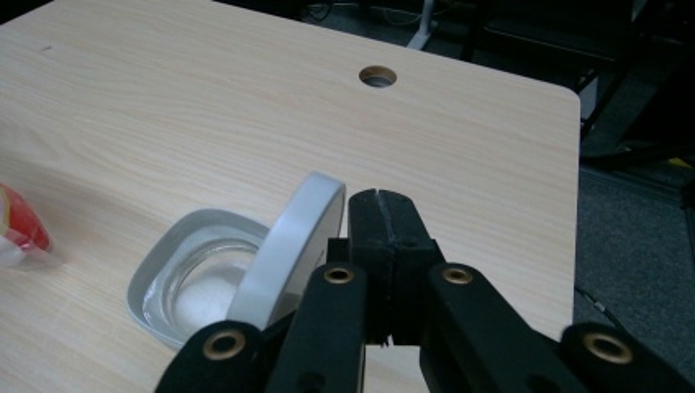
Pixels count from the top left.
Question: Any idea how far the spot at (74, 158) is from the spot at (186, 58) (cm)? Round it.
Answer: approximately 20 cm

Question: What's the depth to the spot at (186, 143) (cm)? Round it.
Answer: approximately 38 cm

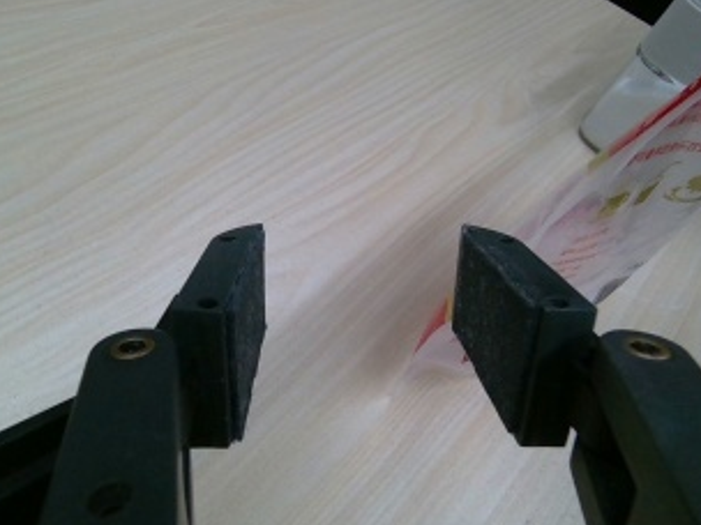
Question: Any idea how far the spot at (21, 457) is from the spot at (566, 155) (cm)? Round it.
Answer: approximately 37 cm

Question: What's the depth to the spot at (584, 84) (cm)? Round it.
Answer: approximately 42 cm

